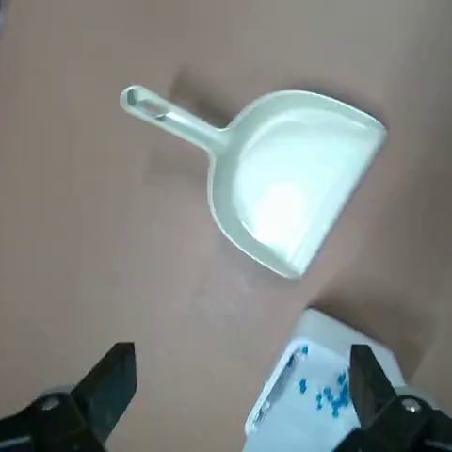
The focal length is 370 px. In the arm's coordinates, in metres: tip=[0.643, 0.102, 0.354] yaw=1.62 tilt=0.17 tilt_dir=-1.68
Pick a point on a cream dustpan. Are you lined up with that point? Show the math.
Cream dustpan: pixel (281, 193)
Where the gripper would land: (304, 242)
Offset right in the picture ~ -0.033 m
Offset up in the picture ~ 0.067 m
Picture right, in the arm's axes = (cos(yaw), sin(yaw)) = (cos(1.62), sin(1.62)) = (-0.049, 0.999)
Picture up, in the arm's axes = (-sin(yaw), cos(yaw)) = (-0.999, -0.049)
Move = offset right * picture right + offset up * picture up = -0.033 * (-0.049, 0.999) + 0.067 * (-0.999, -0.049) = (-0.065, -0.036) m
Goal = tip + move = (0.643, 0.102) + (-0.065, -0.036) = (0.578, 0.066) m
Length of the move = sqrt((-0.065)**2 + (-0.036)**2) = 0.074 m
Lined up (within 0.02 m)? 0.074 >= 0.02, so no
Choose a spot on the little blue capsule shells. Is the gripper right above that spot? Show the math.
Little blue capsule shells: pixel (330, 394)
Where the gripper would land: (304, 242)
Offset right in the picture ~ 0.037 m
Offset up in the picture ~ -0.220 m
Picture right, in the arm's axes = (cos(yaw), sin(yaw)) = (cos(1.62), sin(1.62)) = (-0.049, 0.999)
Picture up, in the arm's axes = (-sin(yaw), cos(yaw)) = (-0.999, -0.049)
Move = offset right * picture right + offset up * picture up = 0.037 * (-0.049, 0.999) + (-0.220) * (-0.999, -0.049) = (0.218, 0.048) m
Goal = tip + move = (0.643, 0.102) + (0.218, 0.048) = (0.861, 0.150) m
Length of the move = sqrt(0.218**2 + 0.048**2) = 0.223 m
Lined up (within 0.02 m)? 0.223 >= 0.02, so no
